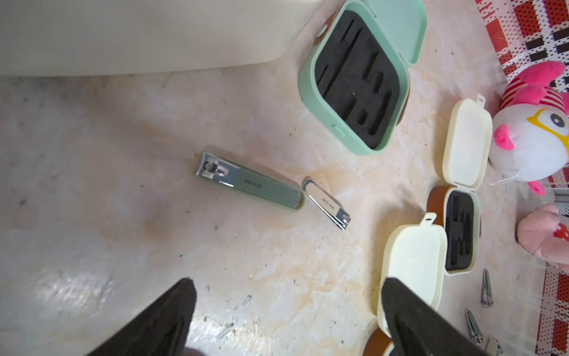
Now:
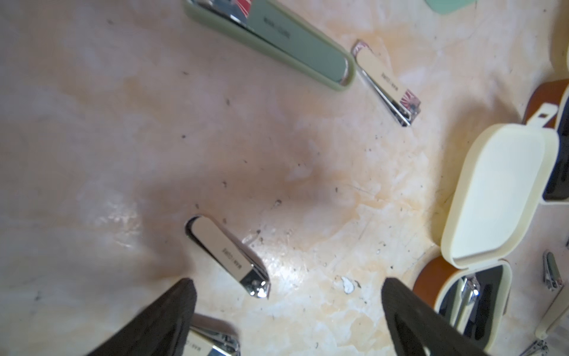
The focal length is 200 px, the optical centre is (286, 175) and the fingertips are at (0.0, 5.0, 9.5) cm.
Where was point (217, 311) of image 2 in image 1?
out of view
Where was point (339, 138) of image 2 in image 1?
[295, 241]
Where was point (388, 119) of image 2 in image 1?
[331, 224]
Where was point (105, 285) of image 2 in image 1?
out of view
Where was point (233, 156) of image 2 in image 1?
[216, 265]
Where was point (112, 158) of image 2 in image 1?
[124, 278]
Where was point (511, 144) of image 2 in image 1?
[414, 237]
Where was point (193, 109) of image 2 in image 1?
[191, 234]
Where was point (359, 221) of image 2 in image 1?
[313, 304]
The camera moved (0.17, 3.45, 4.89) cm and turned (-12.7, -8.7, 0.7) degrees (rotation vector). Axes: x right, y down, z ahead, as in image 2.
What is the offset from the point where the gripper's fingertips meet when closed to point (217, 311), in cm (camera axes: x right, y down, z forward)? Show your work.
Match in image 1: out of view, so can't triangulate
Depth by eye ≈ 11.3 cm
Right of the camera ≈ -3.9 cm
Down from the camera ≈ 7.2 cm
Offset = (right, down, depth) - fingertips = (-3.9, 7.2, 11.3) - (0.0, 5.0, 9.5) = (-3.9, 2.2, 1.8) cm
Would closing now pinch that exact spot? no
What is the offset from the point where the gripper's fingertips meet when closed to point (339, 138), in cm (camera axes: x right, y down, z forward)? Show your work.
Match in image 1: (295, 241)
Lens distortion: small, but non-square pixels can throw off triangulation
Depth by eye ≈ 11.9 cm
Right of the camera = (x - centre x) × depth / focal length = (339 - 286) × 11.9 / 200 = 3.2 cm
Down from the camera = (y - centre y) × depth / focal length = (138 - 175) × 11.9 / 200 = -2.2 cm
Offset = (right, down, depth) - fingertips = (3.2, -2.2, 11.9) - (0.0, 5.0, 9.5) = (3.2, -7.2, 2.4) cm
Would closing now pinch that exact spot? no
